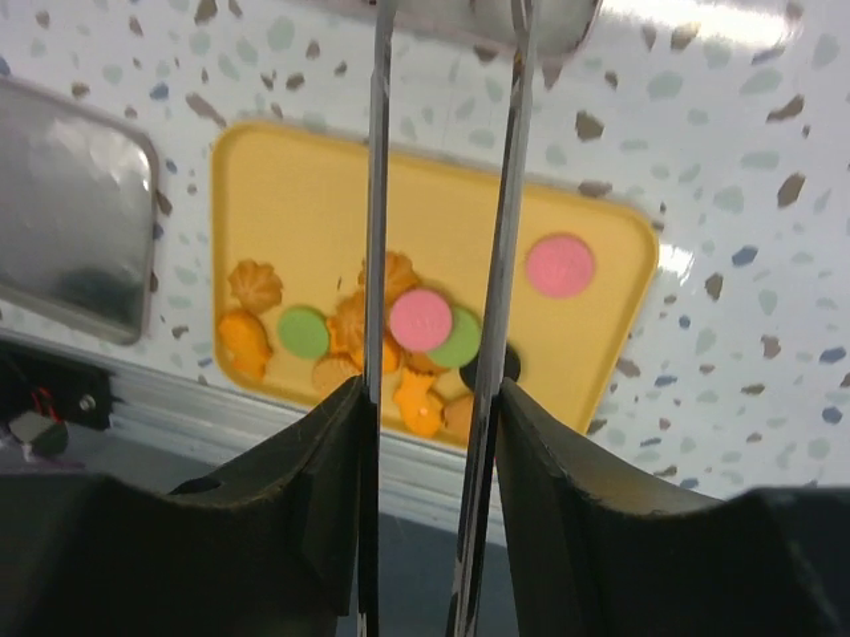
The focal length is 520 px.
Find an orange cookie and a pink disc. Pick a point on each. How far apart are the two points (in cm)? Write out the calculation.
Orange cookie: at (255, 284), depth ~ 39.6 cm
Pink disc: at (420, 315), depth ~ 37.0 cm
Difference in the image plane ~ 12.8 cm
Depth difference = 39.6 - 37.0 = 2.6 cm
Total distance = sqrt(difference in the image plane**2 + depth difference**2) = sqrt(12.8**2 + 2.6**2) = 13.1 cm
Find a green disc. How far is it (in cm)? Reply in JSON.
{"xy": [302, 331], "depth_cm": 40.8}
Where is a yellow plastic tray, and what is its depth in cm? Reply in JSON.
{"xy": [287, 185], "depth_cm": 36.5}
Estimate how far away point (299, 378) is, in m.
0.439
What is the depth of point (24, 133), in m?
0.382
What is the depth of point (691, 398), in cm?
39.0
